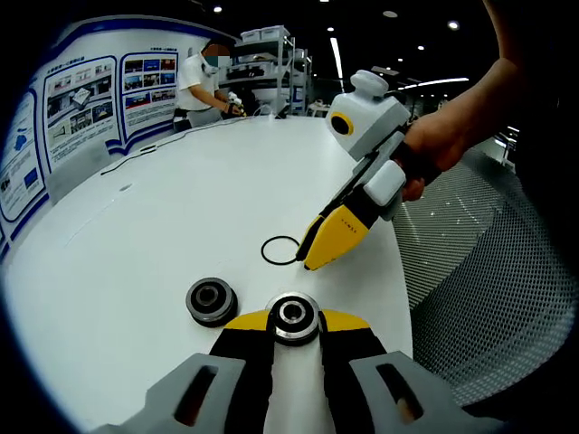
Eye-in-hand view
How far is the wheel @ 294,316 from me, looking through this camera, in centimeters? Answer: 12.8 cm from the camera.
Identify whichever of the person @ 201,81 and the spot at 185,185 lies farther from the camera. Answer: That's the person @ 201,81.
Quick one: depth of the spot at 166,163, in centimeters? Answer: 49.0 cm or so.
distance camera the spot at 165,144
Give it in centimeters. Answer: I'd say 76.3 cm.
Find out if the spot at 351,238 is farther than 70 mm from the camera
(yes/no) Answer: Yes
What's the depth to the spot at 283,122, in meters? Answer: Estimated at 1.097 m.
